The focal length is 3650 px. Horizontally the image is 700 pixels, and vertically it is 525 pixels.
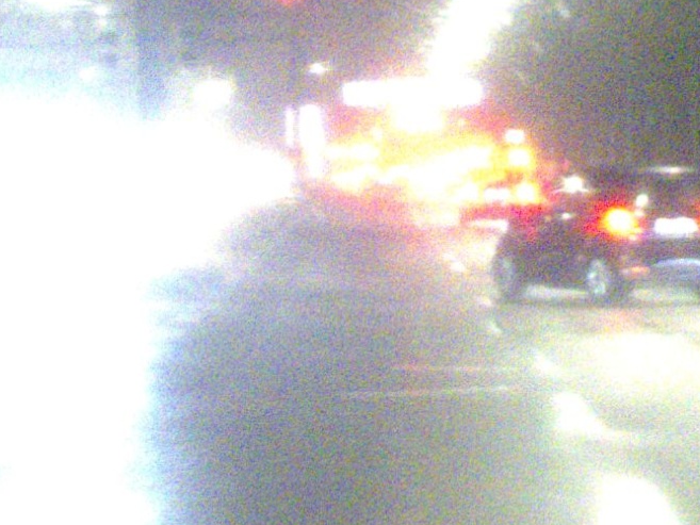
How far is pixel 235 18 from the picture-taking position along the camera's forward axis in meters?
42.3

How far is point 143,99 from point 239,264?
7.19 feet

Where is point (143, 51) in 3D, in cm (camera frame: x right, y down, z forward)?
(-239, -242, 4223)

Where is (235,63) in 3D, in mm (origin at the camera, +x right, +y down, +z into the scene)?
(-1322, -2290, 42347)

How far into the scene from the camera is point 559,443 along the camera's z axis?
782 inches

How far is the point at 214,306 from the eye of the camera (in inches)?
1669

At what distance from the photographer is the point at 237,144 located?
4233cm

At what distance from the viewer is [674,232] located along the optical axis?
39.4 meters

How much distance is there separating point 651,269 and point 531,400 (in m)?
17.5

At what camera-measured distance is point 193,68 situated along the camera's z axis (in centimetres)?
4229

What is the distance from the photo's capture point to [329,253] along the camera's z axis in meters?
42.3

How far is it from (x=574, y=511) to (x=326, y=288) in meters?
26.4

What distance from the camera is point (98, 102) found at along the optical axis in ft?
139

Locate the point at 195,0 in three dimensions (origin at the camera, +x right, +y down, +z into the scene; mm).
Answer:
(-1780, -3011, 42198)

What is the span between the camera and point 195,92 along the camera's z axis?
4222 centimetres
